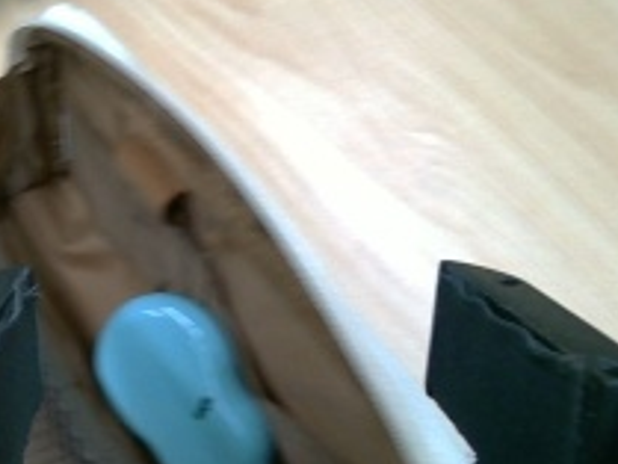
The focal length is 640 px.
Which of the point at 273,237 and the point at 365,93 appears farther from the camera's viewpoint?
the point at 365,93

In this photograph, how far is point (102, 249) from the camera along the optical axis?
0.794ft

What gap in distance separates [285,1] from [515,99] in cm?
11.6

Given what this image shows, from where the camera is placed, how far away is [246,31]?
31.3 centimetres

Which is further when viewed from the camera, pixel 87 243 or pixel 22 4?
pixel 22 4

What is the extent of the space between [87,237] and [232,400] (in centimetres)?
9.2

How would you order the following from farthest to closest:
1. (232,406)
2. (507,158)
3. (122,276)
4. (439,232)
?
(507,158) → (439,232) → (122,276) → (232,406)

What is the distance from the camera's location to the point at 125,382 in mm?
210

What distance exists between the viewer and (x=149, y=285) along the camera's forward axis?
23.5 centimetres

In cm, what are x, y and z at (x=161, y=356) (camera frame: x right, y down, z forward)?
(-4.9, 4.1, 20.7)

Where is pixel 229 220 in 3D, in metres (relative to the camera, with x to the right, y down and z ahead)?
(-0.020, -0.003, 0.160)

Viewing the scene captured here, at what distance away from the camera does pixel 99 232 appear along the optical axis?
24.3 centimetres

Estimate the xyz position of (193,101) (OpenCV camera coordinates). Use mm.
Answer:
(-53, -59, 290)

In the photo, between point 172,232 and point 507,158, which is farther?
point 507,158

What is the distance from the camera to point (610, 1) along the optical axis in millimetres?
340

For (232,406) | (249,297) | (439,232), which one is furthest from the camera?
(439,232)

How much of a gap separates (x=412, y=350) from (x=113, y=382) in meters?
0.110

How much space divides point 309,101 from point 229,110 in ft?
0.118

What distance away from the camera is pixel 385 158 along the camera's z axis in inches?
11.23

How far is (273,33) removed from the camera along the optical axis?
313 millimetres

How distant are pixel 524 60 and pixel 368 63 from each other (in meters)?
0.070

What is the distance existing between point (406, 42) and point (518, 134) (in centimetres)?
6.7

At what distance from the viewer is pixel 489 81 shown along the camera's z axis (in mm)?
310
